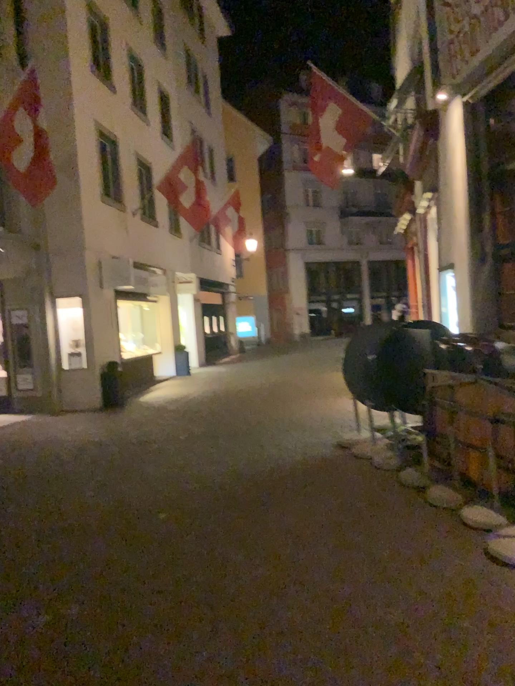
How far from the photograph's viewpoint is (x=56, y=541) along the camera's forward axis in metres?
4.16

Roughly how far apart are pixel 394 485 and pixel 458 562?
1.30 meters

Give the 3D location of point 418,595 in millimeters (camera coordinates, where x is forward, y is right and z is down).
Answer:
(2803, 794, 1273)

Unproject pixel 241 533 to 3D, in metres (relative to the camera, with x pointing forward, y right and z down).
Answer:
(3.85, -0.10, 1.33)

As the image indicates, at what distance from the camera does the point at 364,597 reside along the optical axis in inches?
112

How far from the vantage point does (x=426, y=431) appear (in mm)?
4754

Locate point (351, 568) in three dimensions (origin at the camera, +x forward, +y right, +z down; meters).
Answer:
(3.17, 0.53, 1.29)

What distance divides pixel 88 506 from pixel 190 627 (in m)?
2.34

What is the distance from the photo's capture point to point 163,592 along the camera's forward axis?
10.4 feet

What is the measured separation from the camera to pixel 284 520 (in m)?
4.00

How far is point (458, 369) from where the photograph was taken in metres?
4.49

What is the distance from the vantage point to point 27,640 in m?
2.90

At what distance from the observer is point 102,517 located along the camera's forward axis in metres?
4.56

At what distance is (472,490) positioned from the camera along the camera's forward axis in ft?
12.7
